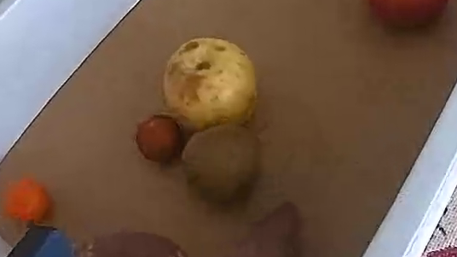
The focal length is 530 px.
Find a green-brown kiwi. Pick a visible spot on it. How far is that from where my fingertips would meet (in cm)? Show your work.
Where the fingertips would meet: at (293, 223), depth ~ 12.9 cm
Green-brown kiwi: at (221, 161), depth ~ 30.6 cm
Forward = object depth - fingertip depth = 30.6 - 12.9 = 17.7 cm
Right of the fingertips ~ -4.1 cm
Down from the fingertips ~ 1.2 cm
Total distance = sqrt(forward**2 + right**2 + down**2) = sqrt(17.7**2 + (-4.1)**2 + 1.2**2) = 18.2 cm
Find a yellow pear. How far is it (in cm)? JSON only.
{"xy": [211, 82], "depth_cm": 31.6}
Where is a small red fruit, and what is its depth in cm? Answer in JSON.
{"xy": [159, 137], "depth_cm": 33.8}
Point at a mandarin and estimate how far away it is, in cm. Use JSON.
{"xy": [27, 200], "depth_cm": 32.1}
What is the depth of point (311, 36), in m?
0.396
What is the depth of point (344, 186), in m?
0.322
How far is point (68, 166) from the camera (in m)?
0.360
